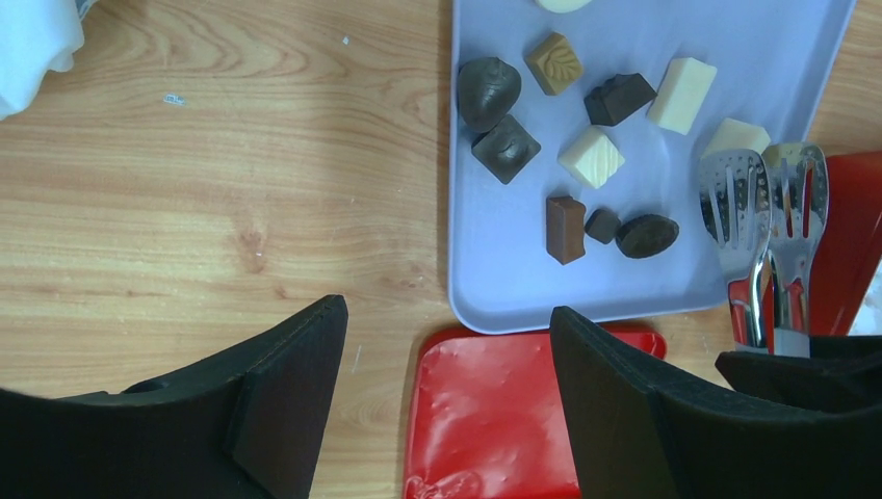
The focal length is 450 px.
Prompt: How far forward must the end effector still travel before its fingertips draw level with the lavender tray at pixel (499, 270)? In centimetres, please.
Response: Approximately 9.0 cm

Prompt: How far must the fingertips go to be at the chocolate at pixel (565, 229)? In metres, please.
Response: Approximately 0.127 m

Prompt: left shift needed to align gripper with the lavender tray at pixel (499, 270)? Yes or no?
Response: No

